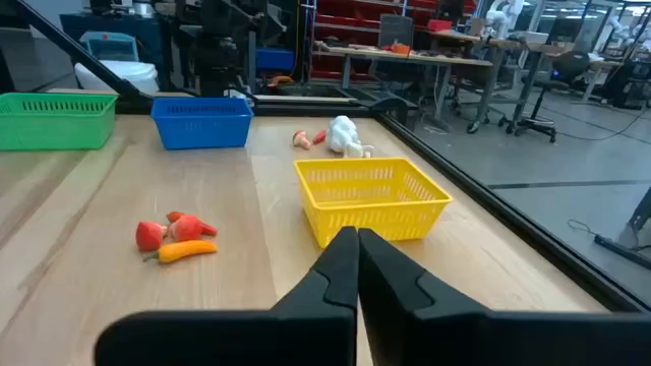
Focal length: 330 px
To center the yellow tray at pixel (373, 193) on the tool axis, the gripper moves 5 cm right and 11 cm down.
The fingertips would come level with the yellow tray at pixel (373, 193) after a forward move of 30 cm.
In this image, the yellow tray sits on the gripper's right.
